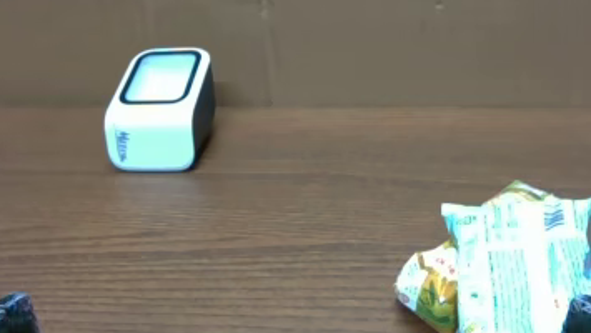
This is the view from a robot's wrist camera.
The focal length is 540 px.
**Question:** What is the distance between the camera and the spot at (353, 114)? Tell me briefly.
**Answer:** About 63 centimeters.

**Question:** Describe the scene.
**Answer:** A dark wood-grain surface holds a white boxy device with a dark-rimmed window at the upper left and a crinkled, printed packet at the lower right. A plain brown surface stands behind them. Dark gripper tips show at the bottom corners.

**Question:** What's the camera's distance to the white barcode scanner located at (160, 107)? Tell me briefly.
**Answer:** I'd estimate 52 centimeters.

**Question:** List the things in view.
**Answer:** White boxy device, crinkled packet, wood-grain surface, gripper tips

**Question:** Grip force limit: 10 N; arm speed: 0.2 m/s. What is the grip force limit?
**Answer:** 10 N

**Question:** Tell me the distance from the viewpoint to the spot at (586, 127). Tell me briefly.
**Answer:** Looks like 55 centimeters.

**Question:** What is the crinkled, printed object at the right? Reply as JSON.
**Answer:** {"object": "packet"}

